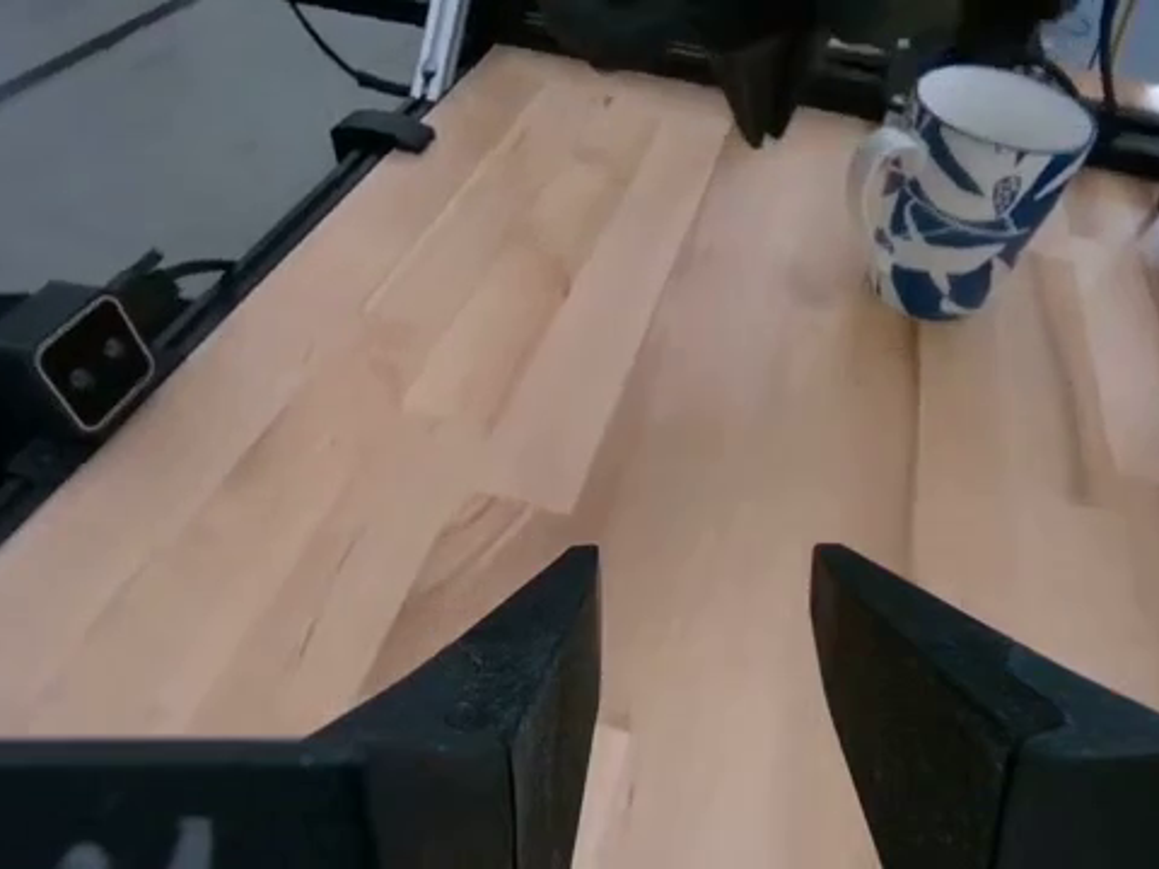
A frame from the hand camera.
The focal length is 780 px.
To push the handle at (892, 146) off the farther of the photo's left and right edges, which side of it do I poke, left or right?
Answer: right
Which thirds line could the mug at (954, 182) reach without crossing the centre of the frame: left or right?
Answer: right
